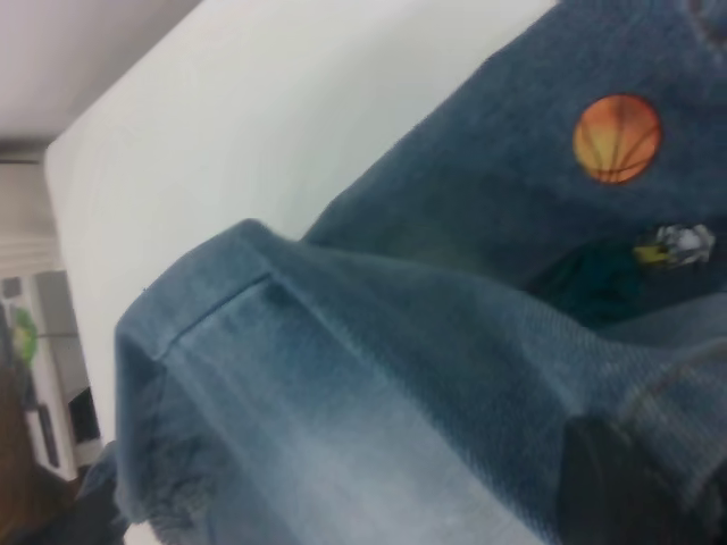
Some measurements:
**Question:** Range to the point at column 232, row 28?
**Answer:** 0.458m.

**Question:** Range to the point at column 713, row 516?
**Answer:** 0.106m.

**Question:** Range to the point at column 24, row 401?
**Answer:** 1.846m.

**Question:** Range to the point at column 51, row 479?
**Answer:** 1.837m.

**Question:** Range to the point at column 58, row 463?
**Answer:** 1.696m.

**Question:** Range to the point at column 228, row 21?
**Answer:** 0.460m.

